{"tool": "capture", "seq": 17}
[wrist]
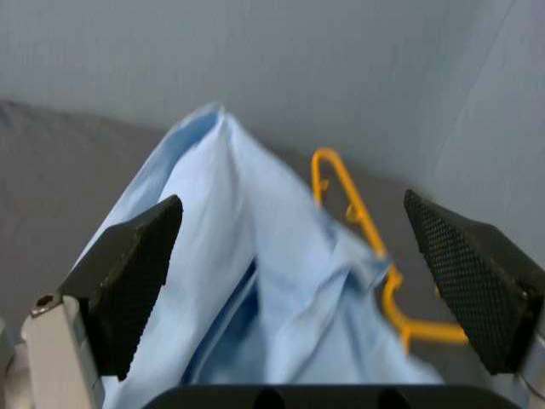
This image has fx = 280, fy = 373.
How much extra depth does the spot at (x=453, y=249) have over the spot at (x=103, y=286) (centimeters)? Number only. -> 2.1
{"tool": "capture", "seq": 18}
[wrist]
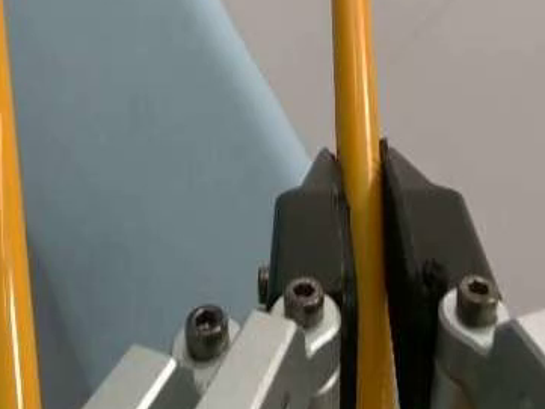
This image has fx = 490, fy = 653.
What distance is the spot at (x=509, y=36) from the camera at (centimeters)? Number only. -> 70.4
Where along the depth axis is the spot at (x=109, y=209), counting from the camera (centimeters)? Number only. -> 71.4
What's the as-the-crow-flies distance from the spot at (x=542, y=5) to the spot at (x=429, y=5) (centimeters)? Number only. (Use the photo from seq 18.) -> 16.7
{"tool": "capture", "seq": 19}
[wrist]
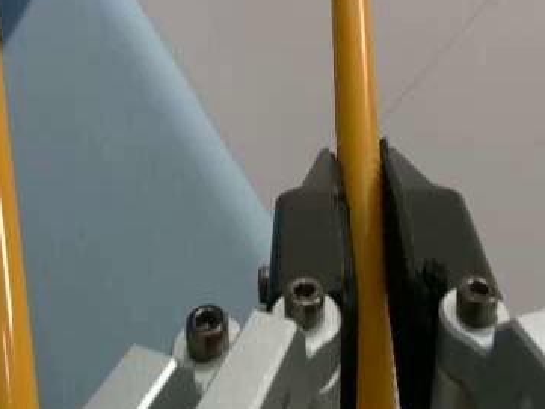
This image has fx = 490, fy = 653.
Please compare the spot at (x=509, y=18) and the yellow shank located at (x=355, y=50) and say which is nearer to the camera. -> yellow shank located at (x=355, y=50)
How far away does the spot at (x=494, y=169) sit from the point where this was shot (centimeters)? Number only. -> 69.6
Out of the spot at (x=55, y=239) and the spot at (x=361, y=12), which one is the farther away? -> spot at (x=55, y=239)
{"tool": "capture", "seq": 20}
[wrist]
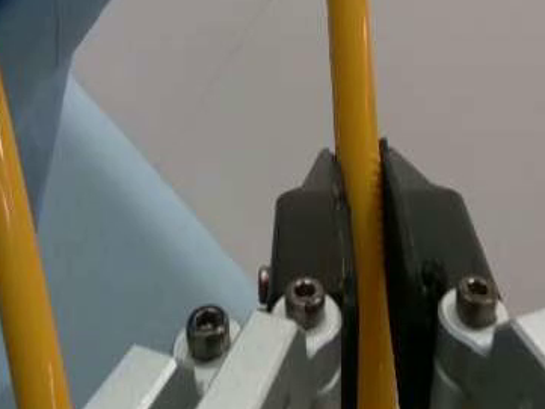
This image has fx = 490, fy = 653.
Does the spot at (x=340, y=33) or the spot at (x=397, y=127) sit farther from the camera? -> spot at (x=397, y=127)
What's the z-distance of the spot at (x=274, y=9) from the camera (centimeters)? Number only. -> 72.6
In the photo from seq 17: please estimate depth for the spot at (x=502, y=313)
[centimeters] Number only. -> 7.5
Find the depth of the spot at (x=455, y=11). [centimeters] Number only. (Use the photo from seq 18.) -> 73.0
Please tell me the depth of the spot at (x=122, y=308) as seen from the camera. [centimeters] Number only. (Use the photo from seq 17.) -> 7.8
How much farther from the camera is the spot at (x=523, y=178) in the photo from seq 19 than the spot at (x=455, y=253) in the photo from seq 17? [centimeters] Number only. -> 59.2
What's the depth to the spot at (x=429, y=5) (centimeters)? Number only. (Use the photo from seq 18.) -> 74.2
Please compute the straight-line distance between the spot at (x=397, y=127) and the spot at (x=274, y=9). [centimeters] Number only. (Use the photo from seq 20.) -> 22.5
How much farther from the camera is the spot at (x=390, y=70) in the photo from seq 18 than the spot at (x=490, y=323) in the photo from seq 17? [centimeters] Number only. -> 65.9
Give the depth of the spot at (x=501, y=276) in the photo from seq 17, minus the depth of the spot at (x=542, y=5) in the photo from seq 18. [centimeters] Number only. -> -62.3
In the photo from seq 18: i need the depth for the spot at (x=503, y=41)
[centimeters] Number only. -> 70.6
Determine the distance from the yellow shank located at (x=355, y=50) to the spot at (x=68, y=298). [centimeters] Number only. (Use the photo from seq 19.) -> 64.1
